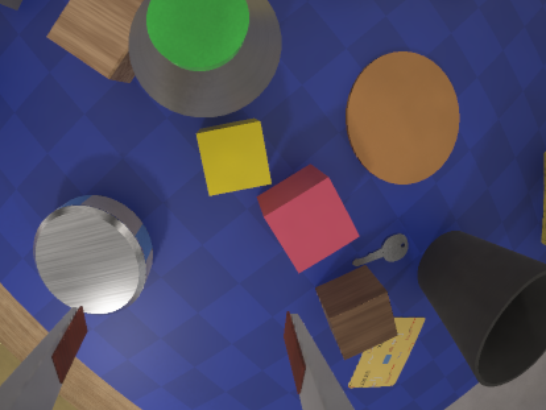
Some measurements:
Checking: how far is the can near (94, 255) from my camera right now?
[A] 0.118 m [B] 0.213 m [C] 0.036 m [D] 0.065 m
[B] 0.213 m
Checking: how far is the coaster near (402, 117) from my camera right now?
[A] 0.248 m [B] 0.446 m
[A] 0.248 m
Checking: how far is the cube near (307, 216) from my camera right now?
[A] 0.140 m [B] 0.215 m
[B] 0.215 m
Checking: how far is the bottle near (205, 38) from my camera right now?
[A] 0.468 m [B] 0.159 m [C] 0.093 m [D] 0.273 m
[C] 0.093 m
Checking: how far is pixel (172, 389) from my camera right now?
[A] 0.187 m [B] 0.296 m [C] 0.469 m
[B] 0.296 m
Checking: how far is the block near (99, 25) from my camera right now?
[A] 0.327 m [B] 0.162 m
[B] 0.162 m
